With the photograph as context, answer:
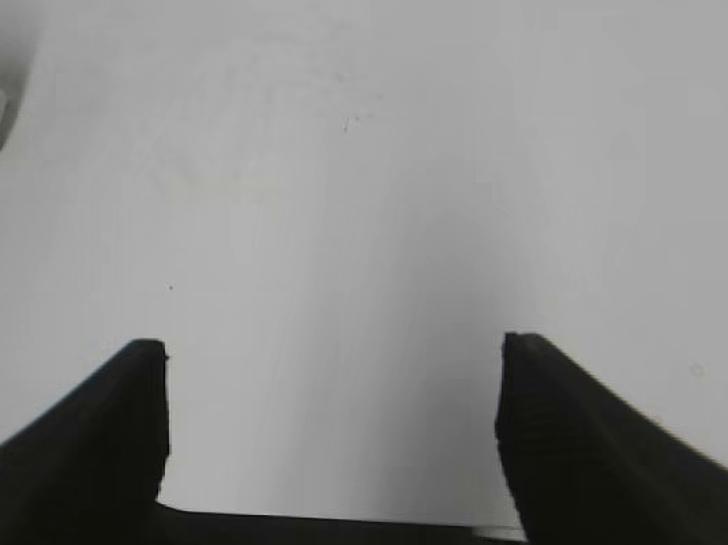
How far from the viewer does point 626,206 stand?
407mm

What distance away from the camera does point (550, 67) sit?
0.443 m

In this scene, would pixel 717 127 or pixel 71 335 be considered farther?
pixel 717 127

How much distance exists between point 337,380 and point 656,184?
0.748ft

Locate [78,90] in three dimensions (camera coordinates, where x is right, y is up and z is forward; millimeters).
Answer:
(-184, 117, 423)

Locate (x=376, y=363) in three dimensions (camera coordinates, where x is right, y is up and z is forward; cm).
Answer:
(0.7, -4.9, 36.7)

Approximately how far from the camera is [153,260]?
382 mm

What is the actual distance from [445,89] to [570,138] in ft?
0.279

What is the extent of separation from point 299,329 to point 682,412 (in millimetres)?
208

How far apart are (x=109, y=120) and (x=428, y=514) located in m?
0.299

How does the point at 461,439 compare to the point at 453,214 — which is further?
the point at 453,214

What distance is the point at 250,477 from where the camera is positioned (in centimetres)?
34.4

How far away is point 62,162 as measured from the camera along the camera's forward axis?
40.3 centimetres

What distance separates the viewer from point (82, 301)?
372 mm

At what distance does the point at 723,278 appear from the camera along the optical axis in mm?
393

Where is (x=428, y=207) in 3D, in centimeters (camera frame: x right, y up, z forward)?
(3.9, 3.9, 40.2)

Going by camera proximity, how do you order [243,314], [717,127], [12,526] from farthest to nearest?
[717,127] > [243,314] > [12,526]

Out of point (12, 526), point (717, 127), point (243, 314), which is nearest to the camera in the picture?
point (12, 526)

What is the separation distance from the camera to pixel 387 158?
1.356ft

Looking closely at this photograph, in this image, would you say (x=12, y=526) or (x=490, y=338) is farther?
(x=490, y=338)

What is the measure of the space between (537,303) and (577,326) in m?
0.024

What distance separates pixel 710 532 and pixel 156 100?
41.6 cm

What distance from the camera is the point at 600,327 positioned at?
0.380m
